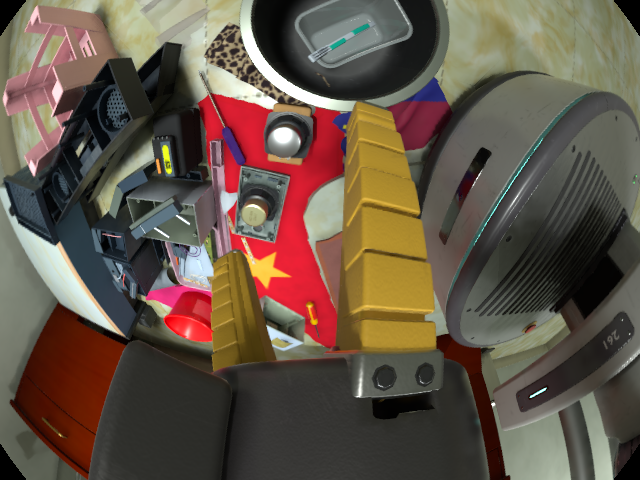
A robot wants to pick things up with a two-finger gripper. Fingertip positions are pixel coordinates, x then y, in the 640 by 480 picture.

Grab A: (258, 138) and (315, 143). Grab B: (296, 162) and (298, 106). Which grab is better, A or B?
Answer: A

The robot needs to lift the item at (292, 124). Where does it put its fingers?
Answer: [[259, 137], [315, 141]]

